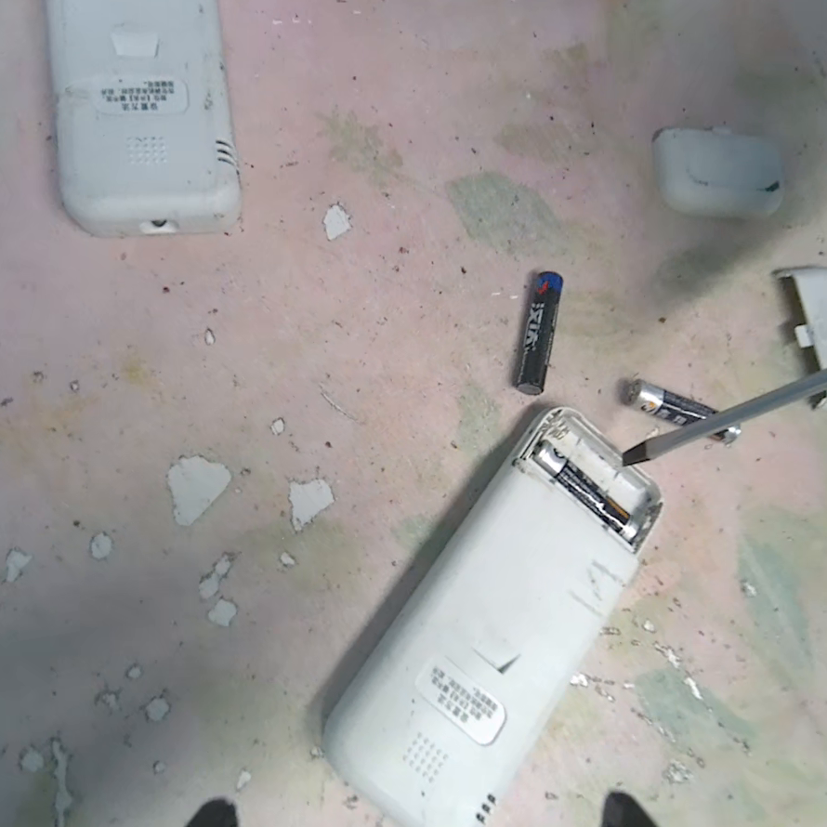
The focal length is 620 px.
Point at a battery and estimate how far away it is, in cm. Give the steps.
Location: (544, 296)
Opposite edges: (527, 394), (549, 272)
Apparent size = sqrt((549 - 527)^2 + (394 - 272)^2) = 124 px
True size: about 4.4 cm
Distance = focal length * true size / apparent size = 620 * 4.4 / 124 = 22.0 cm
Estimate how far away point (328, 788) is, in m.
0.190
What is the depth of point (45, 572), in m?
0.186
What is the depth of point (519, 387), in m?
0.227
